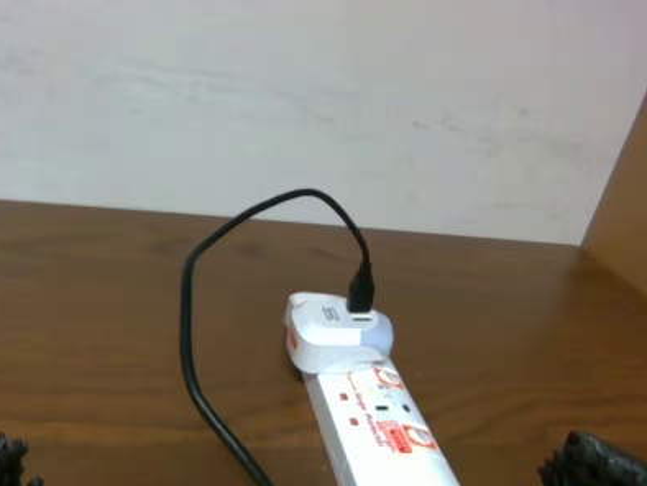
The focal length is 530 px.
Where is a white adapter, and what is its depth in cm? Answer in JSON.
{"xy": [399, 485], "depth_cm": 28.4}
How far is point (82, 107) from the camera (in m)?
0.535
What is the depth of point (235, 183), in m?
0.601
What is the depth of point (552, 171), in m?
0.661
